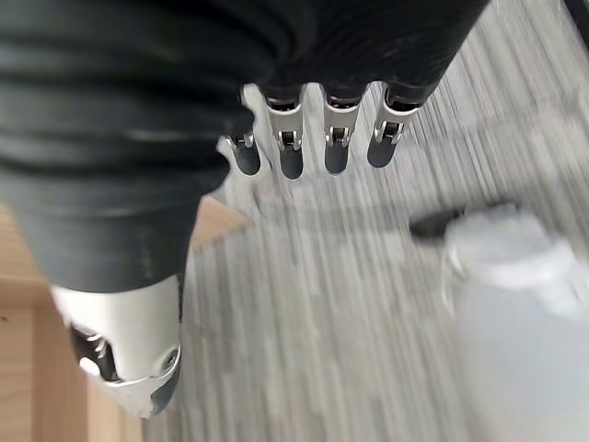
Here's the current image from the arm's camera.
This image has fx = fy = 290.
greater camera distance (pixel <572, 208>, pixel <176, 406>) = pixel <176, 406>
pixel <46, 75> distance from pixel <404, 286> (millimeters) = 634
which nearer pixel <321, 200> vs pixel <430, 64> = pixel <430, 64>
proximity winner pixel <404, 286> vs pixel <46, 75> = pixel <46, 75>
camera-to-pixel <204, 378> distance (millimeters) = 742
